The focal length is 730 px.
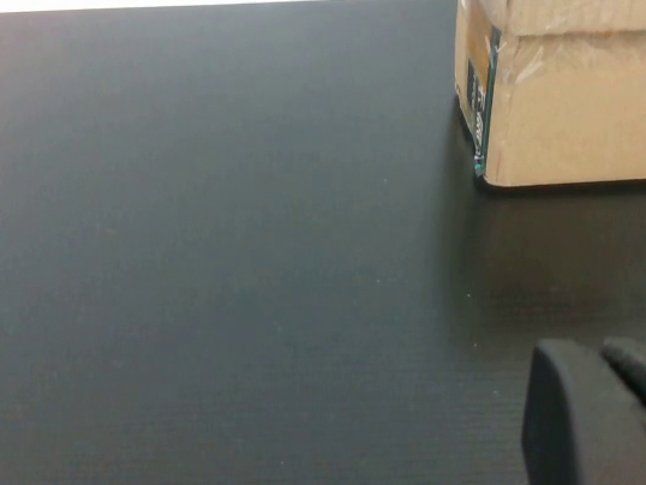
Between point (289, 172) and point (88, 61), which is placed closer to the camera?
point (289, 172)

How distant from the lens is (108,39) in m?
0.494

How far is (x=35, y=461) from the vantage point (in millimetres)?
244

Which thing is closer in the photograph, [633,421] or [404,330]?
[633,421]

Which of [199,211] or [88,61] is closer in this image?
[199,211]

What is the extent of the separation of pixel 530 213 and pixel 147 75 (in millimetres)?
253

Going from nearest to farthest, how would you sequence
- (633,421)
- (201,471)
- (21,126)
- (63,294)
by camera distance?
(633,421) → (201,471) → (63,294) → (21,126)

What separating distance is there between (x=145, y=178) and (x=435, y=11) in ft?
0.818

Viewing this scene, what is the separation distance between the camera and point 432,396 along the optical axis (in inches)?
10.15

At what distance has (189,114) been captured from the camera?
41.4 cm

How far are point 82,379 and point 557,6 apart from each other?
22.9 centimetres

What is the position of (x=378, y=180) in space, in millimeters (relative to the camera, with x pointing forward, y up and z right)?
(357, 30, 27)

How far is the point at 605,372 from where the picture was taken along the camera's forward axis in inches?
3.87

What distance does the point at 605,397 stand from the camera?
9.1 cm

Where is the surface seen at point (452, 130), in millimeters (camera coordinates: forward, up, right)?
(389, 60, 68)

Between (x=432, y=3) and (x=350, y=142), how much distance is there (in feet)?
0.607

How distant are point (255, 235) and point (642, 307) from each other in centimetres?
16.3

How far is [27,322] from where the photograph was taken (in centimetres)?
29.4

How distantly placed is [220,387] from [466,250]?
122mm

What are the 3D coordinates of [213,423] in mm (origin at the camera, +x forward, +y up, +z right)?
(253, -63, -38)

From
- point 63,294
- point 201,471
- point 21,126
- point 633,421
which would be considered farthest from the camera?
point 21,126

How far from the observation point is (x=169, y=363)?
0.275 metres

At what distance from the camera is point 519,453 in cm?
24.0
